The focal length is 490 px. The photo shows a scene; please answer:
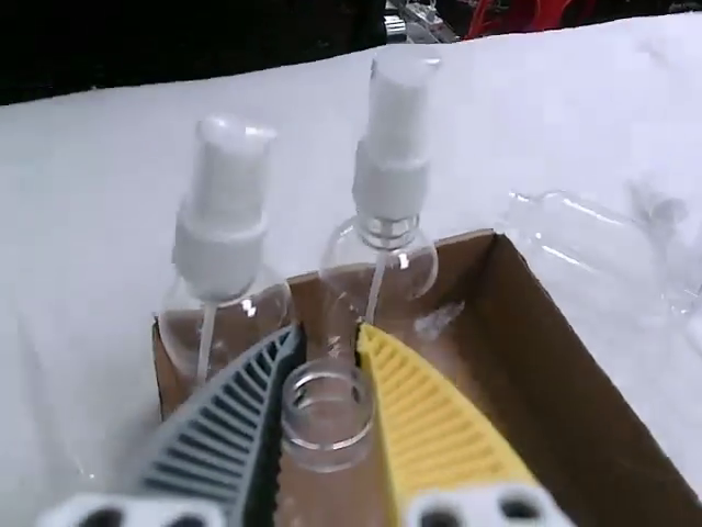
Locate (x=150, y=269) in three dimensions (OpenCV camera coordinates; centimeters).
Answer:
(-12.3, 0.3, 30.4)

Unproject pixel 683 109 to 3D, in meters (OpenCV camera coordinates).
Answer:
(0.333, -0.156, 0.497)

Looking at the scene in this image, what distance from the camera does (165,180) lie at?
1.192 feet

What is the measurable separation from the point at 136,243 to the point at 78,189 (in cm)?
7.3

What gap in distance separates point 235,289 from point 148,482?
74mm

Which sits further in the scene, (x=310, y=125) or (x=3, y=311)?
(x=310, y=125)

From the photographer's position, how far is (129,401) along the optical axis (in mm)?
245

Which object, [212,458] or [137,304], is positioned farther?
[137,304]

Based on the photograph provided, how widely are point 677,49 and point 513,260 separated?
0.53 meters

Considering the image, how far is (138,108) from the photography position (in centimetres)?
42.9

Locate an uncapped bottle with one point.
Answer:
(327, 415)

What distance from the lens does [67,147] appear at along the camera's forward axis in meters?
0.38

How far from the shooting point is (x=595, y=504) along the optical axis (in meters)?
0.22

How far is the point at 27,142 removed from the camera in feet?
1.25

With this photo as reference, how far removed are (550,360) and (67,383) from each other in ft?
0.78

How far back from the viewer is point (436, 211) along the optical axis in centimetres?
35.8

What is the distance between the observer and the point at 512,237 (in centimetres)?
34.3

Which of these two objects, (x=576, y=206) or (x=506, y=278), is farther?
(x=576, y=206)
